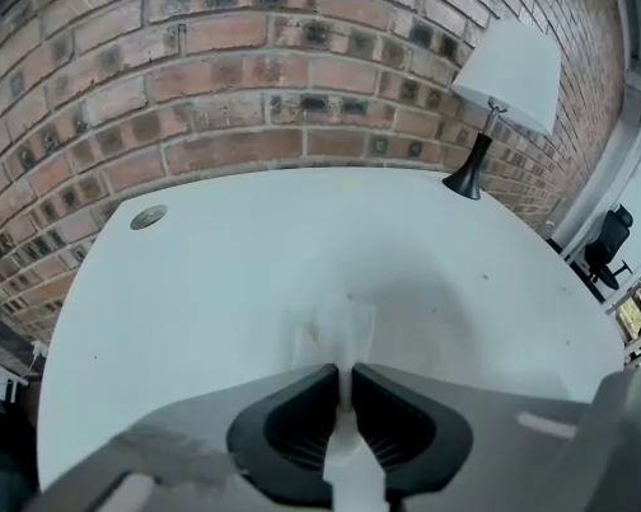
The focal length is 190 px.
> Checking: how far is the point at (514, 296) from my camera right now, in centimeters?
15.9 cm
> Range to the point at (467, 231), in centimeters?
24.3 cm
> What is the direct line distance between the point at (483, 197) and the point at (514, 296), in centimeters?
33.1 cm
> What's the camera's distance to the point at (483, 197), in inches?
14.5 in
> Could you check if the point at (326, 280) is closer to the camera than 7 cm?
no
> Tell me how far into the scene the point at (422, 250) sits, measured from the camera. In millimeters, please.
202 mm
